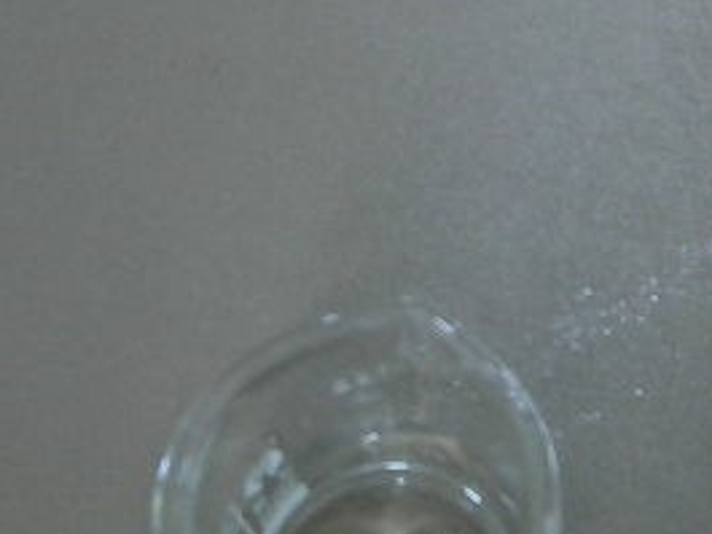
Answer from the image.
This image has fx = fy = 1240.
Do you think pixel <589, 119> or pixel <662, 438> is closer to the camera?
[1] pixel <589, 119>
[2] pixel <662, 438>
2
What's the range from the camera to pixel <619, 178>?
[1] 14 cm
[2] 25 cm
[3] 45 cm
2
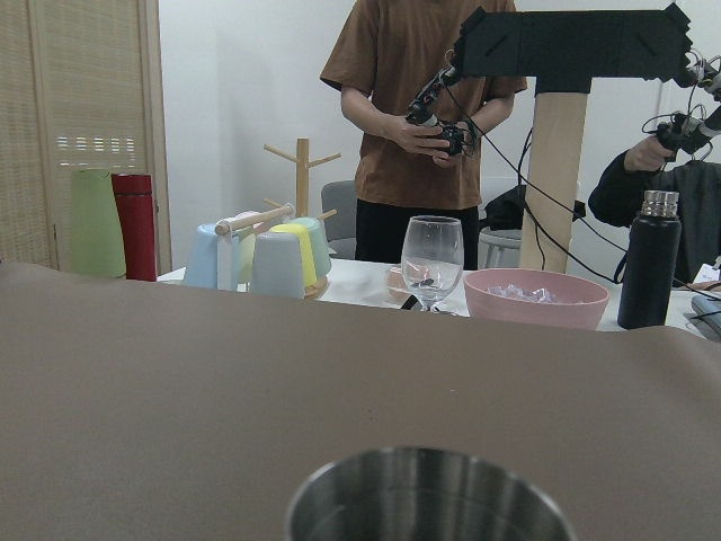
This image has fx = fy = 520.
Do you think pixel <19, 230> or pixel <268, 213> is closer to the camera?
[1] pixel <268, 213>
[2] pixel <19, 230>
1
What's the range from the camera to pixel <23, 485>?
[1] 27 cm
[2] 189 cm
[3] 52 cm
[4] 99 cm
1
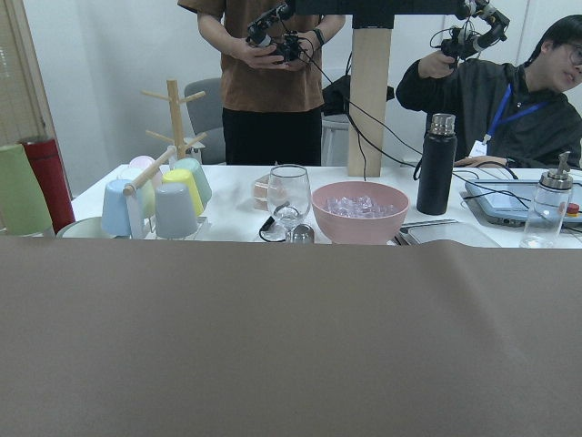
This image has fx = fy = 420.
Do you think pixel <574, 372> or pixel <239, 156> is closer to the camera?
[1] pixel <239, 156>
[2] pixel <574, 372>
2
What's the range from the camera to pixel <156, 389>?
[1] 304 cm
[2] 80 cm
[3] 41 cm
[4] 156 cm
3
